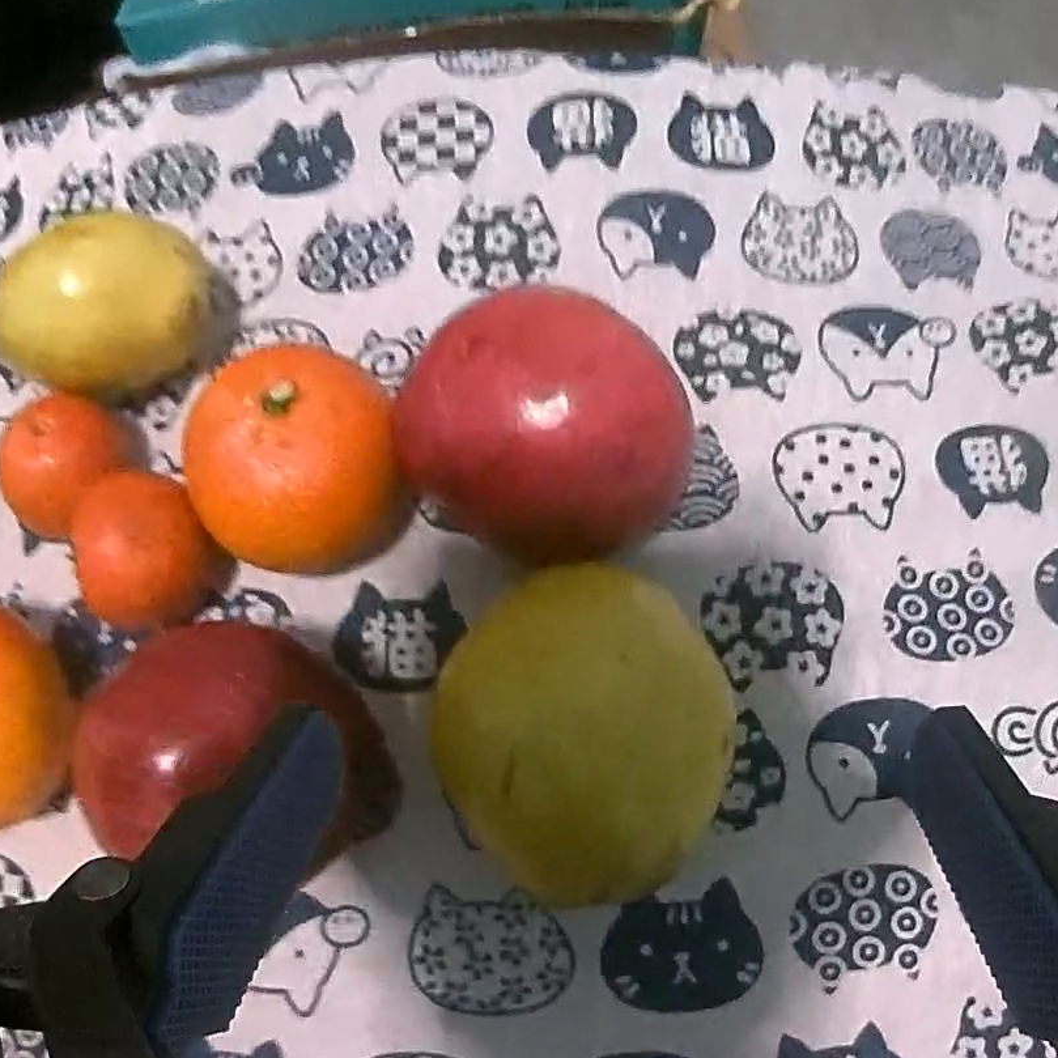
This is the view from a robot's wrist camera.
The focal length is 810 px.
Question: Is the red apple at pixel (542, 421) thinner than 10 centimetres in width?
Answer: yes

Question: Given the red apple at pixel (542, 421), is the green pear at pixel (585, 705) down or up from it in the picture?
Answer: down

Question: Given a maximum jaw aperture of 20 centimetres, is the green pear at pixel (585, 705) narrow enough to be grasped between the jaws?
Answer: yes

